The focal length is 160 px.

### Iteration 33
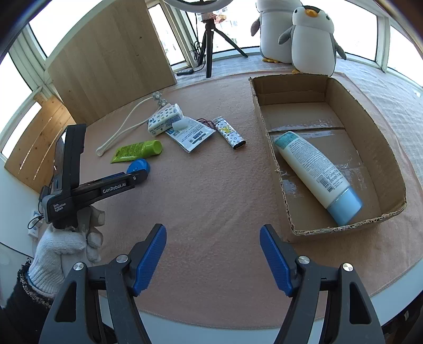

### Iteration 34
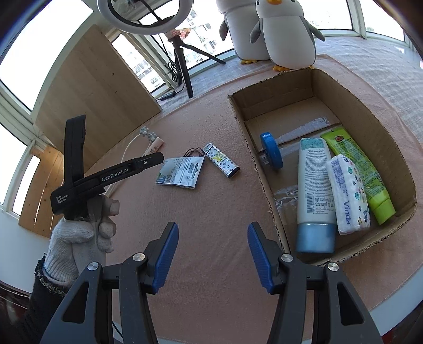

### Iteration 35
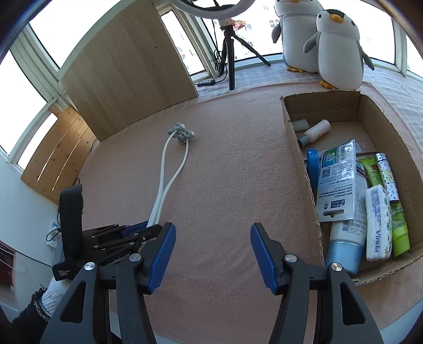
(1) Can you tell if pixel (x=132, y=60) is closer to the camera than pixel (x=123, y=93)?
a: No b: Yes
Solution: b
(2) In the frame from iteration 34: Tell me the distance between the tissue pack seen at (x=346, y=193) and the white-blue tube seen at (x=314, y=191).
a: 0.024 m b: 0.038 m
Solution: b
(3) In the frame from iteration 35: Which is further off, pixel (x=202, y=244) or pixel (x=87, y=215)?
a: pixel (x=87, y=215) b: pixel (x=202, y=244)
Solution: a
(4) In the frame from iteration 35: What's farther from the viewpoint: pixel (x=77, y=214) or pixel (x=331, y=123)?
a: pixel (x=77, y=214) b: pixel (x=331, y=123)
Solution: b
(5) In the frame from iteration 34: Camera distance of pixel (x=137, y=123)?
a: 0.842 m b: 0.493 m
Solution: b
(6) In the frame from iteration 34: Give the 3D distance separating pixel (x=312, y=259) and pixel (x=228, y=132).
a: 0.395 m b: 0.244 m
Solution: b
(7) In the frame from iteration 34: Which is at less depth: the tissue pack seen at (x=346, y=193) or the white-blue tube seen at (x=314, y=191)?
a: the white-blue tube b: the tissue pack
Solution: b
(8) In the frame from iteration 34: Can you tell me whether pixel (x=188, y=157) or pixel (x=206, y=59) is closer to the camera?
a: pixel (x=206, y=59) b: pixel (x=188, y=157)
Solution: b
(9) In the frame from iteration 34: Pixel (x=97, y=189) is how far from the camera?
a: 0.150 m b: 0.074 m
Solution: a
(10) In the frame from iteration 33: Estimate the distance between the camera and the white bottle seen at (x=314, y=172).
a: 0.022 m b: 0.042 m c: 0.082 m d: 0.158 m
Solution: d
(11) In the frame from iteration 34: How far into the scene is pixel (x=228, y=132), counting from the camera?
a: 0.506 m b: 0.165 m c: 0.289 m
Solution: c
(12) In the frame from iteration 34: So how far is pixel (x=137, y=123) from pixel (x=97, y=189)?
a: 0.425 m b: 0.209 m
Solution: a
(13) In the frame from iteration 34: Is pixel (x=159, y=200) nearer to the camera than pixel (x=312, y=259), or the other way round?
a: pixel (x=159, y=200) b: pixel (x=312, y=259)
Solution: b
